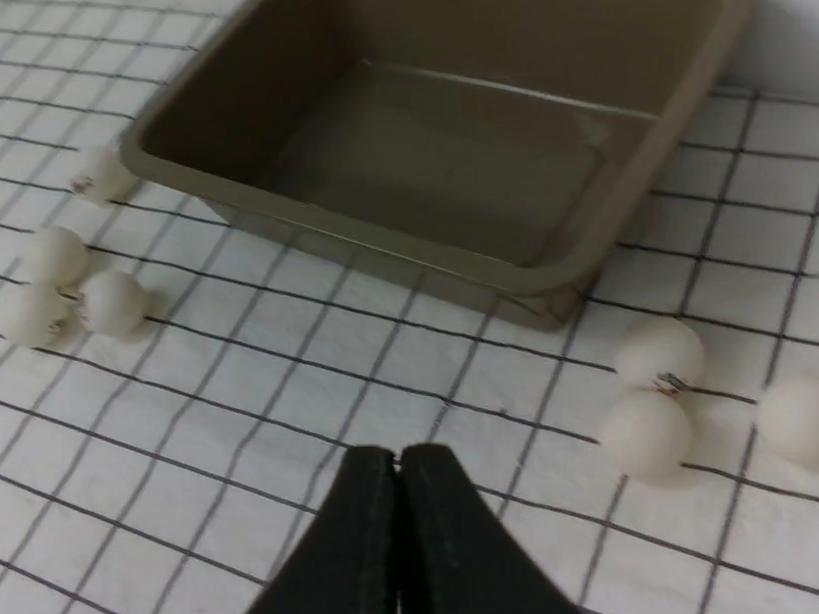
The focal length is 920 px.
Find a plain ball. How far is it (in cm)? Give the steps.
Location: (645, 439)
Edge pixels: (609, 411), (682, 458)
Span in the image = sqrt((682 - 609)**2 + (458 - 411)**2) = 87 px
Physical span ~ 3.7 cm
Depth = focal length * physical span / span in the image = 920 * 3.7 / 87 = 39.1 cm
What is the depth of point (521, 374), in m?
0.474
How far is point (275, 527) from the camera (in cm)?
45.9
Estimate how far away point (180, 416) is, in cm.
51.6
